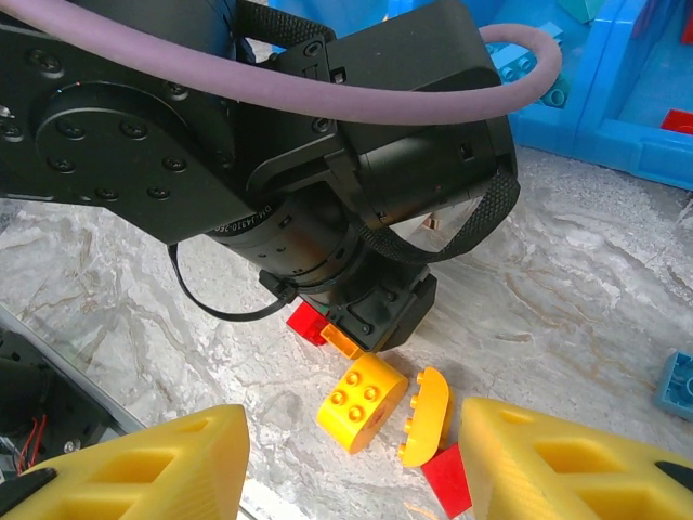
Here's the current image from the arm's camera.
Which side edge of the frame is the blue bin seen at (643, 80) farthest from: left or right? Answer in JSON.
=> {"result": "left"}
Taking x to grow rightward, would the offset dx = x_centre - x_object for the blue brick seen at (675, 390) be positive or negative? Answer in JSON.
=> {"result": "negative"}
